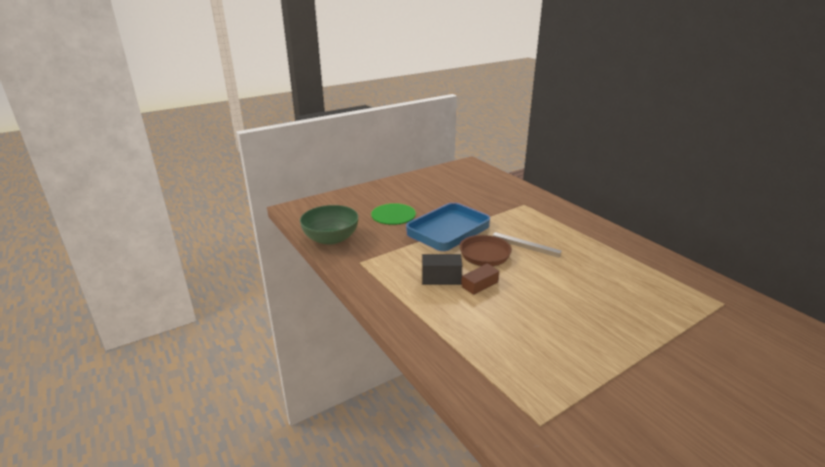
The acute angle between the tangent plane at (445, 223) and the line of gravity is 90 deg.
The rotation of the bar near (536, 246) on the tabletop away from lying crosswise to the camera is 32 deg.
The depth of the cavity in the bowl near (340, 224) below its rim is 0.041 m.
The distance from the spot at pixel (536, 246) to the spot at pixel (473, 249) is 0.115 m.
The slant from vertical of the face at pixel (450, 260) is 89 deg.
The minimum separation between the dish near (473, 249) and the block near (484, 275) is 0.020 m.
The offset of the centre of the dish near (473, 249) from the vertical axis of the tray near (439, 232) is 0.113 m.
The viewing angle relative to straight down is 61 deg.
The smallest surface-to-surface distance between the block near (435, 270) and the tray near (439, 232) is 0.070 m.
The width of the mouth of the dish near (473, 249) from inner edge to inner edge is 0.087 m.
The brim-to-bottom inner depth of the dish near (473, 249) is 0.011 m.
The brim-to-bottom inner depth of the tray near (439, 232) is 0.016 m.
